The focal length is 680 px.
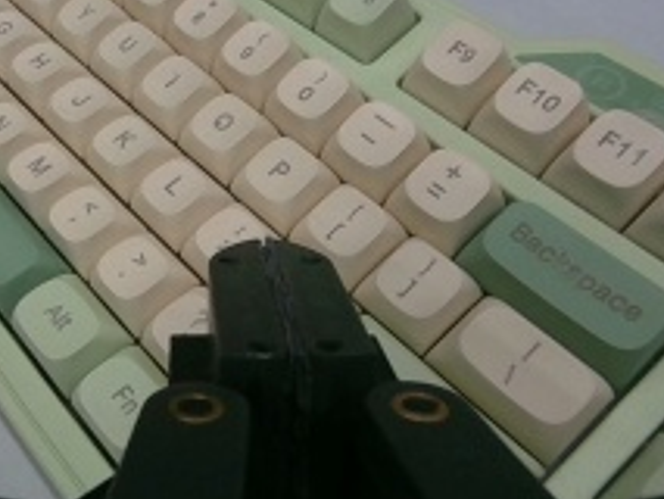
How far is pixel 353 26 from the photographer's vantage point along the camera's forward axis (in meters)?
0.162

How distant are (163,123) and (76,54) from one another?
0.038 meters

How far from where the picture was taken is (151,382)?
0.415ft

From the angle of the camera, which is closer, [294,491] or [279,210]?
[294,491]

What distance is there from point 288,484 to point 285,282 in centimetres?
2.5

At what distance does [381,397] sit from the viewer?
0.070m

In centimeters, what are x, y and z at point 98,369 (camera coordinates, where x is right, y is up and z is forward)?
(-4.5, -2.3, 12.6)

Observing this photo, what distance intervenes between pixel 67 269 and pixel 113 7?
77 mm

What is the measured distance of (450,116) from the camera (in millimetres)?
156

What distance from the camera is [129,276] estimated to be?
0.135 m

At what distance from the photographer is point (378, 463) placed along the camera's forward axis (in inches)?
2.56

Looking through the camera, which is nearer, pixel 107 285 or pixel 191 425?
pixel 191 425

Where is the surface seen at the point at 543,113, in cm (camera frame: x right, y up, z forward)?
(4.1, 2.7, 14.6)

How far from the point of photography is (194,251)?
0.140 metres

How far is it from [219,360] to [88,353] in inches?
2.59

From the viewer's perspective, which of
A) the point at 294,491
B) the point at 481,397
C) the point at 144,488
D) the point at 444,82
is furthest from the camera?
the point at 444,82

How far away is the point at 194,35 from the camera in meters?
0.165

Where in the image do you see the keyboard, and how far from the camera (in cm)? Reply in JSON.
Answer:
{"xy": [169, 67], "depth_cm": 16.2}
